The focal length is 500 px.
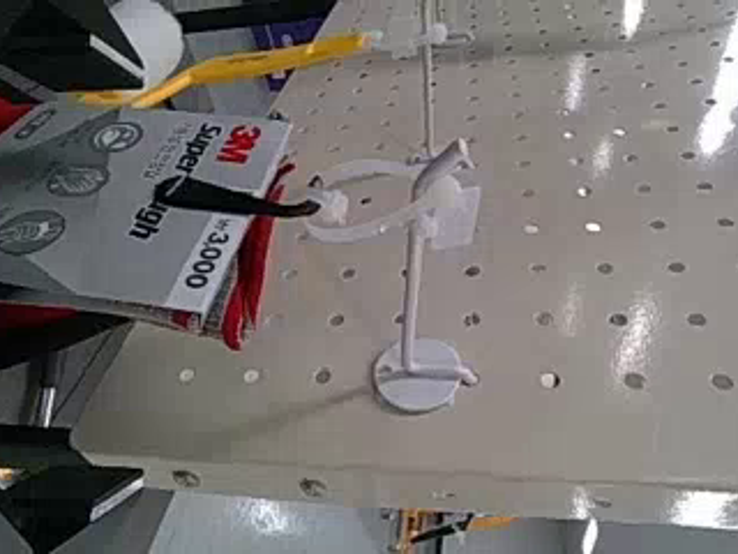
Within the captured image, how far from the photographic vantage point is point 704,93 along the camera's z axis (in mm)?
302

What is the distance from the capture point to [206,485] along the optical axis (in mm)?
191

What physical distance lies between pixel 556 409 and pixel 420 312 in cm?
6.8

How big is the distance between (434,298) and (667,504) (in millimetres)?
112

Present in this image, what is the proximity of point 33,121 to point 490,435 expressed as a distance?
179 mm

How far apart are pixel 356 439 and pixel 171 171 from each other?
106mm

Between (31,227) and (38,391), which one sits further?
(38,391)

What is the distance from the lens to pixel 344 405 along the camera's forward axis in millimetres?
187

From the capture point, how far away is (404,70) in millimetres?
399

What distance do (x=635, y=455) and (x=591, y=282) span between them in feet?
0.25

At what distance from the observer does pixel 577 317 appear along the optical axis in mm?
196

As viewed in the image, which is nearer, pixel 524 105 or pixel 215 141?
pixel 215 141

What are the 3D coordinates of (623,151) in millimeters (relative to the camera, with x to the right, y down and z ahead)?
(142, -70, 272)

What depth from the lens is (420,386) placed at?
18.3 centimetres

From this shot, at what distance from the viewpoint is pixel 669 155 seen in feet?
0.86

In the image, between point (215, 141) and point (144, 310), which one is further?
point (215, 141)

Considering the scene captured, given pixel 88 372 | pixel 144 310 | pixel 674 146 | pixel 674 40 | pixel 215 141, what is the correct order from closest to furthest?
pixel 144 310 < pixel 215 141 < pixel 674 146 < pixel 674 40 < pixel 88 372

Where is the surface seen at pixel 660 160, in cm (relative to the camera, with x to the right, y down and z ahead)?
(15.7, -6.3, 26.0)

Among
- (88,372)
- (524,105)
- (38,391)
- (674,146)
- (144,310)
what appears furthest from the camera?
(88,372)

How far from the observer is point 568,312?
0.20 metres

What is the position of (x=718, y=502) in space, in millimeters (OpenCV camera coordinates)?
(108, 70, 147)

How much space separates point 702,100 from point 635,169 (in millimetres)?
91

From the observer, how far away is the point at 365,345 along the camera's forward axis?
0.21 metres
